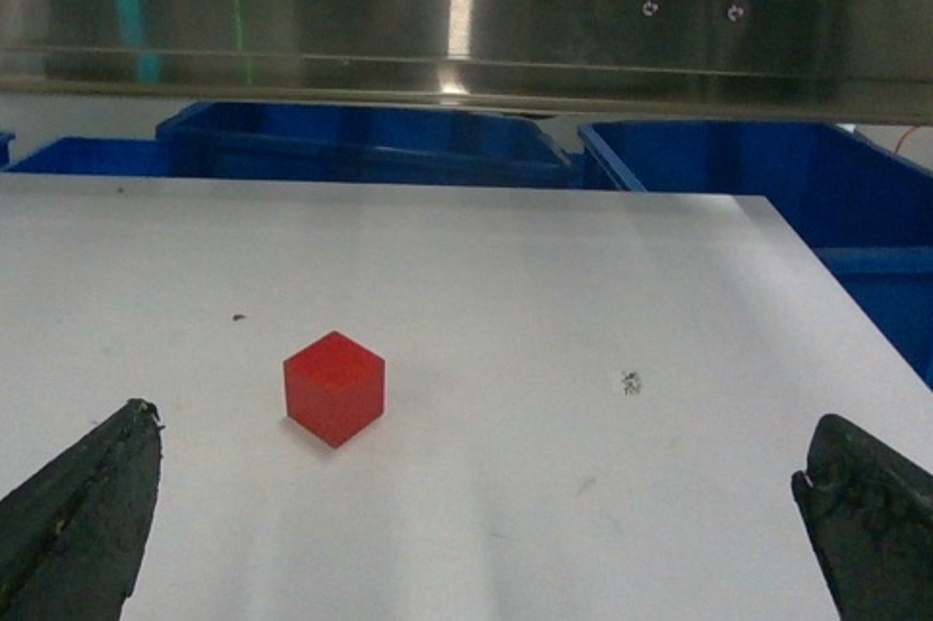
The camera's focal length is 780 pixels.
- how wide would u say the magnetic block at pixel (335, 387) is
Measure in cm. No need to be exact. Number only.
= 5
